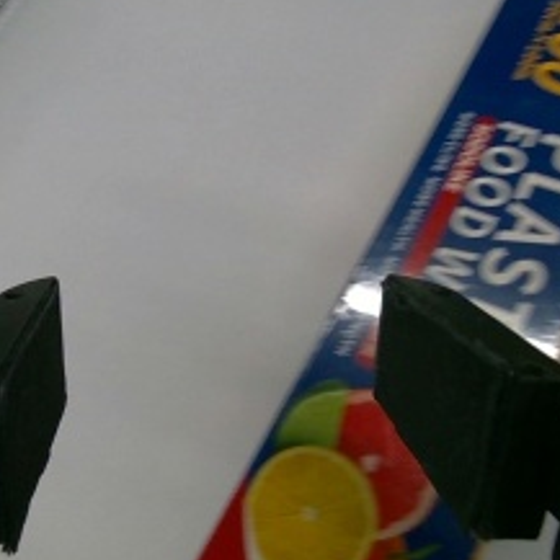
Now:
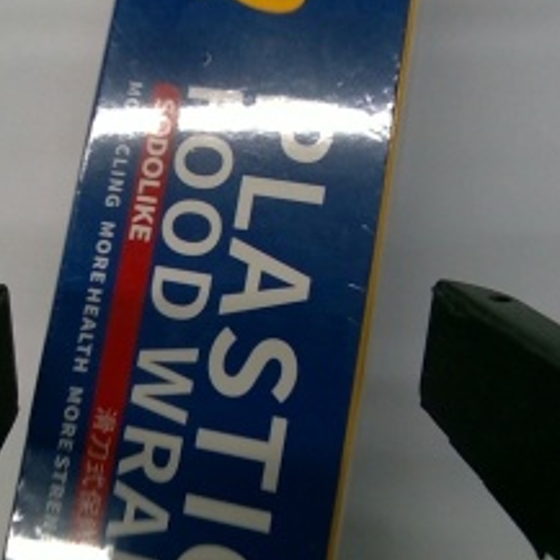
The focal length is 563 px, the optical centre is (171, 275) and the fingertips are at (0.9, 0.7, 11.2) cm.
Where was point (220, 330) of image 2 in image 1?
[496, 247]
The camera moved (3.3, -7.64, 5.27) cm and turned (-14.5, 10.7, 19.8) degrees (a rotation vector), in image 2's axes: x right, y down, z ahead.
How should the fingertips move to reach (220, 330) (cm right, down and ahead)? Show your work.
In image 1: (496, 247)
Lens distortion: small
With the camera's turn undone = (496, 247) rotated by (14.5, -10.7, -19.8) degrees = (334, 19)
Disparity in y = 19 - 330 = -311 px
Pixels from centre = 19 - 275 = -256 px
Depth = (focal length * move down - pixels from centre * move ahead) / disparity = (563 * (-7.64) - (-256) * 5.27) / (-311) = (-4301.32 - (-1349.12)) / (-311) = -2952.2 / (-311) = 9.5 cm
Right of the camera = (x - centre x) * depth / focal length = (220 - 171) * 9.5 / 563 = 0.8 cm
Down from the camera = (y - centre y) * depth / focal length = (330 - 275) * 9.5 / 563 = 0.9 cm
From the fingertips = (right, down, depth) - fingertips = (0.8, 0.9, 9.5) - (0.9, 0.7, 11.2) = (-0.1, 0.2, -1.7) cm
Is that point where the fingertips would close? yes
